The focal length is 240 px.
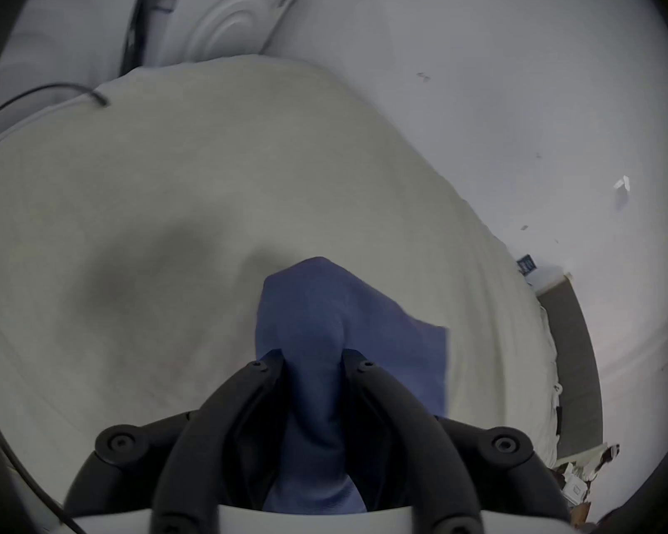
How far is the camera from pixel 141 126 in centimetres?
16.1

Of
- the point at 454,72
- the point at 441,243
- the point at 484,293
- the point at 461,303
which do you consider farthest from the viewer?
the point at 454,72

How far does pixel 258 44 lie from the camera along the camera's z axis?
1.866ft

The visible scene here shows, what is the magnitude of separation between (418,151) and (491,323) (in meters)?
0.725

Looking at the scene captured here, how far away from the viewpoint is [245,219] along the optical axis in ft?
0.685

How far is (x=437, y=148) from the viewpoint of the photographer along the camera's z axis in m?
0.934

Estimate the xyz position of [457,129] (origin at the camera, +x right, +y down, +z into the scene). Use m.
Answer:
(0.563, -0.598, 0.845)

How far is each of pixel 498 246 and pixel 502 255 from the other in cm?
6.7

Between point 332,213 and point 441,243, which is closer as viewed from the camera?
point 332,213

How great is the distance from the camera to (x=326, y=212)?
0.286 metres

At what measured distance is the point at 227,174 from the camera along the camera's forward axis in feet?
0.712

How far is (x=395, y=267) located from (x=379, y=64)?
91.9 cm

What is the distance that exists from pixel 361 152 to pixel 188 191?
0.360 m

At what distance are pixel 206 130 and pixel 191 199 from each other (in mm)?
118

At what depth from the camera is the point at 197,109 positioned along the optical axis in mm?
228

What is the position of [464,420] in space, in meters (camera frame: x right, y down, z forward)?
(0.199, 0.235, 0.278)

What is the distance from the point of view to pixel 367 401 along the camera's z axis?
7.3cm

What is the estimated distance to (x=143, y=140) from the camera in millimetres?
159

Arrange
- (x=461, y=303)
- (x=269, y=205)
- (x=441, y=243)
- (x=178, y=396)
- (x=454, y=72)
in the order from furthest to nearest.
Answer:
(x=454, y=72), (x=441, y=243), (x=461, y=303), (x=269, y=205), (x=178, y=396)

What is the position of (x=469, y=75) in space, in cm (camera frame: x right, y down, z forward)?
(58.4, -77.2, 65.4)

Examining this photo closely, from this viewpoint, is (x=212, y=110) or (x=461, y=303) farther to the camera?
(x=461, y=303)

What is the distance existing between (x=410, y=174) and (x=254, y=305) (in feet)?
1.839

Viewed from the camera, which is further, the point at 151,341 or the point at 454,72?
the point at 454,72
